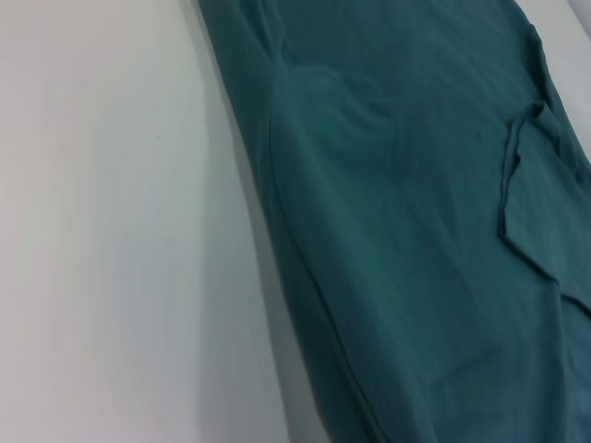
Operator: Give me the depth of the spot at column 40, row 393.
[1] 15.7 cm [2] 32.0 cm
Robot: 1
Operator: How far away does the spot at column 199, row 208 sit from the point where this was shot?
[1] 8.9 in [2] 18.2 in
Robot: 1
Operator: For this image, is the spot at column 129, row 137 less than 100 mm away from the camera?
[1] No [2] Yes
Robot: 1
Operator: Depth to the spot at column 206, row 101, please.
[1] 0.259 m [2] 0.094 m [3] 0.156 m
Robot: 1
